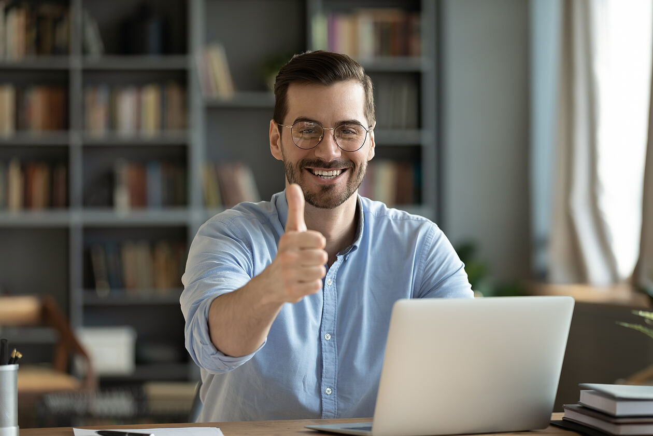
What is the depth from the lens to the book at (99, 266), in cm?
526.2
